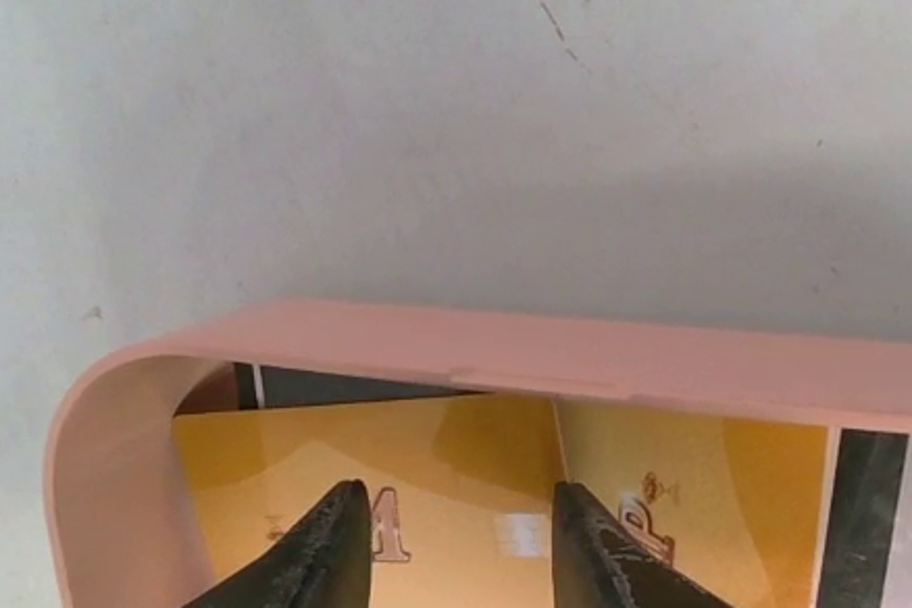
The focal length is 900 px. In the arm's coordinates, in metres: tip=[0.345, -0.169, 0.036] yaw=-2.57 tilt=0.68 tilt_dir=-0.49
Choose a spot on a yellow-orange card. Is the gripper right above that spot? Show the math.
Yellow-orange card: at (477, 457)
Going straight down, the gripper lands at: (469, 490)
Gap right in the image ≈ 0.002 m
Gap up in the image ≈ 0.006 m
Image right, in the arm's axes = (cos(yaw), sin(yaw)) = (cos(-2.57), sin(-2.57)) = (-0.841, -0.541)
Image up, in the arm's axes = (-sin(yaw), cos(yaw)) = (0.541, -0.841)
Move = gap right × image right + gap up × image up = 0.002 × (-0.841, -0.541) + 0.006 × (0.541, -0.841) = (0.002, -0.006) m
Goal = tip + move = (0.345, -0.169) + (0.002, -0.006) = (0.347, -0.175) m
Length of the move = √(0.002² + (-0.006)²) = 0.006 m
Lined up (within 0.02 m)? 0.006 < 0.02, so yes
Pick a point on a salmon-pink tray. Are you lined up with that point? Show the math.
Salmon-pink tray: at (667, 361)
Going straight down, the gripper lands at: (469, 490)
Gap right in the image ≈ 0.033 m
Gap up in the image ≈ 0.027 m
Image right, in the arm's axes = (cos(yaw), sin(yaw)) = (cos(-2.57), sin(-2.57)) = (-0.841, -0.541)
Image up, in the arm's axes = (-sin(yaw), cos(yaw)) = (0.541, -0.841)
Move = gap right × image right + gap up × image up = 0.033 × (-0.841, -0.541) + 0.027 × (0.541, -0.841) = (-0.013, -0.041) m
Goal = tip + move = (0.345, -0.169) + (-0.013, -0.041) = (0.332, -0.210) m
Length of the move = √((-0.013)² + (-0.041)²) = 0.043 m
Lined up (within 0.02 m)? 0.043 ≥ 0.02, so no
